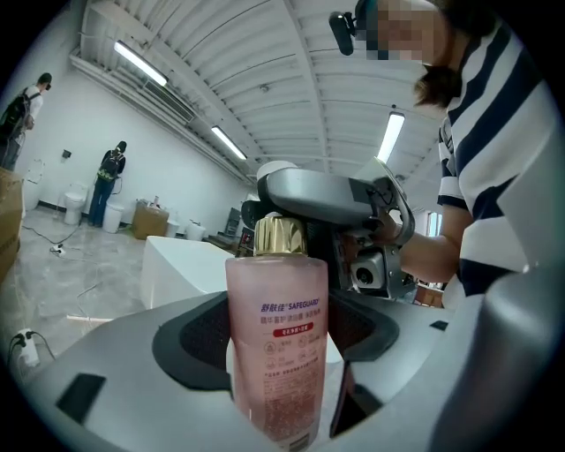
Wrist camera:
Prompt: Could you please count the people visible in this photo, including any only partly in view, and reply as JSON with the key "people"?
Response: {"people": 3}

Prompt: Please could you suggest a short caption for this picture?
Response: Gripper view of a pink Safeguard bottle

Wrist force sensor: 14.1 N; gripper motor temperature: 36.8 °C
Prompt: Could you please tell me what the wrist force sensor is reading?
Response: The wrist force sensor is reading 14.1 N.

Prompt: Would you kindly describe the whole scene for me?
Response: A pink bottle with a gold cap stands between the grey jaws of a gripper in a large, bright room with white walls and strip lights on the ceiling. Someone in a striped top is close by on the right, beside some grey equipment. Further back on the left, people wearing dark gear stand near white bins and cardboard boxes.

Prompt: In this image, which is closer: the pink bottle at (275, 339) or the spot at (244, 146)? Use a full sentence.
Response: Between the pink bottle at (275, 339) and the spot at (244, 146), the one more in the foreground is the pink bottle at (275, 339).

